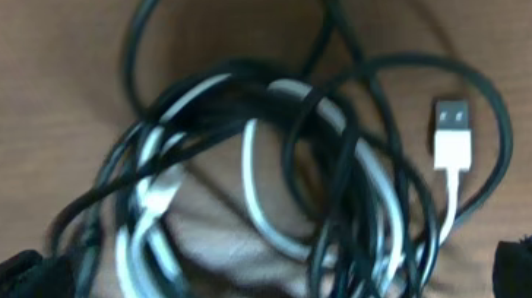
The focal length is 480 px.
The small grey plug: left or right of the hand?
right
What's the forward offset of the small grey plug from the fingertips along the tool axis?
approx. 9.9 cm
